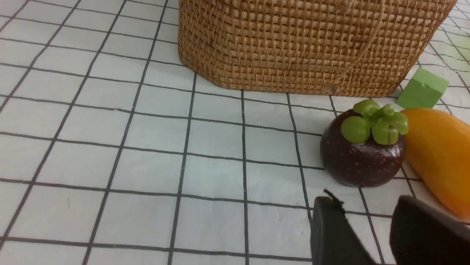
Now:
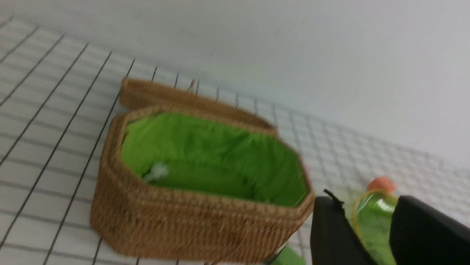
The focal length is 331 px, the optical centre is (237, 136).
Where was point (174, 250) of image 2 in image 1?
[285, 71]
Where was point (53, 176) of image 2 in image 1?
[129, 21]
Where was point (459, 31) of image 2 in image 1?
out of view
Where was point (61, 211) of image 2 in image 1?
[145, 50]
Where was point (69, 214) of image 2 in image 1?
[154, 52]
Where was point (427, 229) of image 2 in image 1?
on the gripper
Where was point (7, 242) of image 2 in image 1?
[91, 75]
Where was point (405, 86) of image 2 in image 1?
out of view
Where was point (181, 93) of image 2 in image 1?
out of view
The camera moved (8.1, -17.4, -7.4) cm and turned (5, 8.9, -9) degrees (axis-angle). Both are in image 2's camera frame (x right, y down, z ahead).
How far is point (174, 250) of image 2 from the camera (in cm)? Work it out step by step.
In image 1: (285, 71)
Lens distortion: small
Corrected for the turn = (285, 71) rotated by (-5, -8.9, 9) degrees = (240, 105)
Shift in y = 105 − 250 = -145 px
Pixels from centre = 105 − 136 = -31 px
Depth = (focal length × move down − pixels from centre × move ahead) ÷ shift = (331 × (-17.4) − (-31) × (-7.4)) ÷ (-145) = (-5759.4 − 229.4) ÷ (-145) = -5988.8 ÷ (-145) = 41.3 cm
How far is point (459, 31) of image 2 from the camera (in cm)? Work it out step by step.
In image 1: out of view, so can't triangulate
Estimated depth ≈ 74.0 cm
